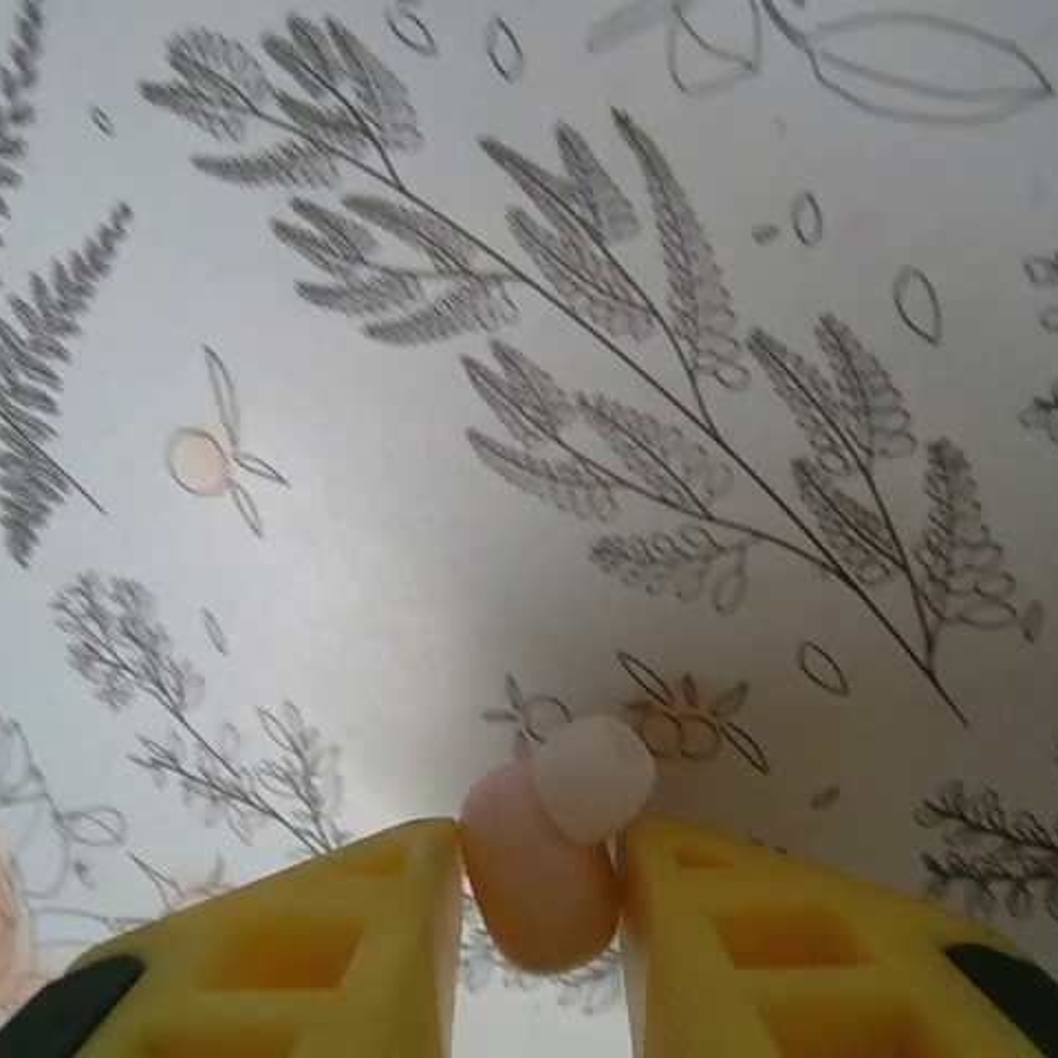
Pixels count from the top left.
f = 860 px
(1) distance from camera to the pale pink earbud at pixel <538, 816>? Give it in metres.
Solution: 0.092 metres
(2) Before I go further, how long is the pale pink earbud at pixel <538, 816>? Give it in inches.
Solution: 1.1 inches
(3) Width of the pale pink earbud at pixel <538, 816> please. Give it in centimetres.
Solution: 1.6 centimetres
